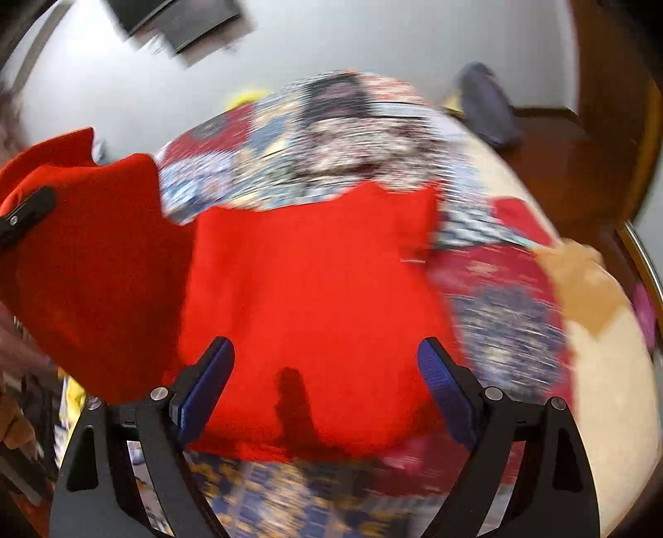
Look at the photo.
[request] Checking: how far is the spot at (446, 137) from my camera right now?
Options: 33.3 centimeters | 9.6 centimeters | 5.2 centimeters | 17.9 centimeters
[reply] 33.3 centimeters
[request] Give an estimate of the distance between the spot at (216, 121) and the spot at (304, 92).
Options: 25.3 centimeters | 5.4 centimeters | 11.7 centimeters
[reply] 25.3 centimeters
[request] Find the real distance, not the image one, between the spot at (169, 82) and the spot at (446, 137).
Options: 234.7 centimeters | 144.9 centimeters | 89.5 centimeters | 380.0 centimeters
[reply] 144.9 centimeters
